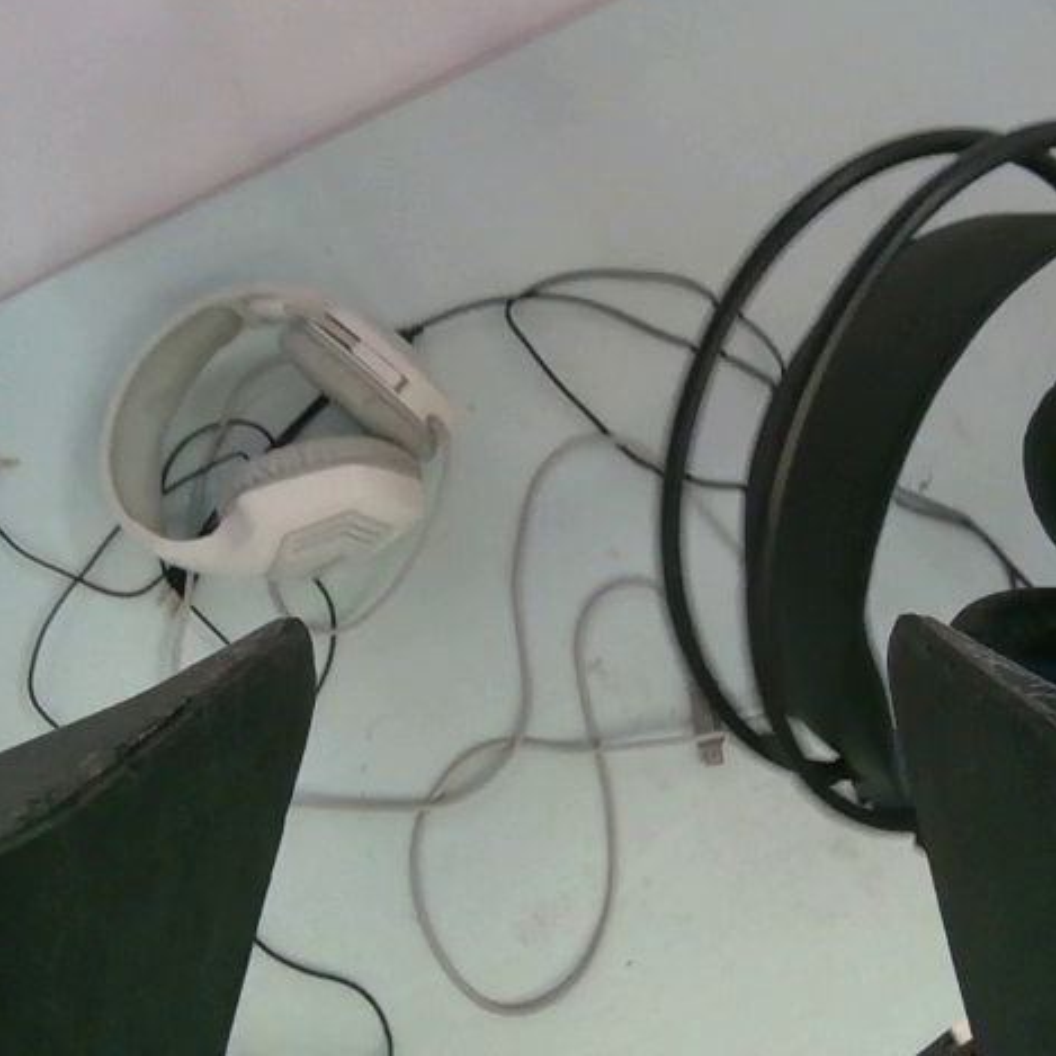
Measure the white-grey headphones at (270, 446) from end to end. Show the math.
Real span: about 16.7 cm
Edges: (230, 576), (318, 294)
Span in the image = sqrt((318 - 230)^2 + (576 - 294)^2) = 295 px
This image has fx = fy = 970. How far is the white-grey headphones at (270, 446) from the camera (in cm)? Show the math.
Depth = focal length * real span / span in the image = 970 * 16.7 / 295 = 54.9 cm
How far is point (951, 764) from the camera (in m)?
0.12
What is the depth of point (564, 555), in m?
0.60
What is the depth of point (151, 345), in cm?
59.2
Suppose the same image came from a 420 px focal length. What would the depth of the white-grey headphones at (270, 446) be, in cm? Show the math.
Depth = focal length * real span / span in the image = 420 * 16.7 / 295 = 23.8 cm
